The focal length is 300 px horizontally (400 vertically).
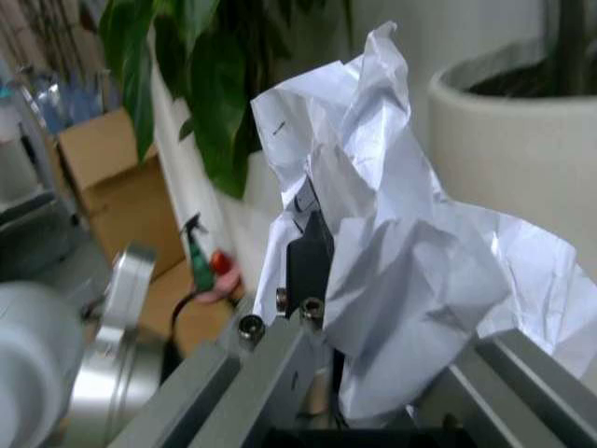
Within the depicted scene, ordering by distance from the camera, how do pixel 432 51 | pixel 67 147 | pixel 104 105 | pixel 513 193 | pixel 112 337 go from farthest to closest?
pixel 104 105 → pixel 67 147 → pixel 432 51 → pixel 513 193 → pixel 112 337

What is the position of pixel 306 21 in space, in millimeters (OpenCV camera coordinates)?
(28, -468, 911)

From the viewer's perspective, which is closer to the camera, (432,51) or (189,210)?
(432,51)

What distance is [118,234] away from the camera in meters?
1.240

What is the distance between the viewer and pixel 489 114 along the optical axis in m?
0.332

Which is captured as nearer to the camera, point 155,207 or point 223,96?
point 223,96

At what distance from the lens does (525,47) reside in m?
0.537

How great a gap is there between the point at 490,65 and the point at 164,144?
1.060m

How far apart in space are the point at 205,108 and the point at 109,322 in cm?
52.2

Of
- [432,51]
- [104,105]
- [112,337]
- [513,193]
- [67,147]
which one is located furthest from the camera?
[104,105]

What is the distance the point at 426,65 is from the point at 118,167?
1.129 m

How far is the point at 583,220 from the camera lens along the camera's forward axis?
0.293 metres

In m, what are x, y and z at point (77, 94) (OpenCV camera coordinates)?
(-1.122, -0.502, 1.511)

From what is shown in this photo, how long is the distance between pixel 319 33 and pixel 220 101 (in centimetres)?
47.3

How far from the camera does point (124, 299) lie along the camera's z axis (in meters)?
0.237

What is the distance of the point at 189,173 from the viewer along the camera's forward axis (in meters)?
1.173

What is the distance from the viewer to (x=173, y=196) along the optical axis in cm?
117.5

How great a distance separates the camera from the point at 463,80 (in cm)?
53.9

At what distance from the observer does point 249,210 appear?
865 millimetres

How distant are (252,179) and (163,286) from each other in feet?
2.444

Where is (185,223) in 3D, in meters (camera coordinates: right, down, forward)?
(-0.460, -0.008, 1.227)

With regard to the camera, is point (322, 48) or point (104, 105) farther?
point (104, 105)

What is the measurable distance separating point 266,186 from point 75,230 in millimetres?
1997
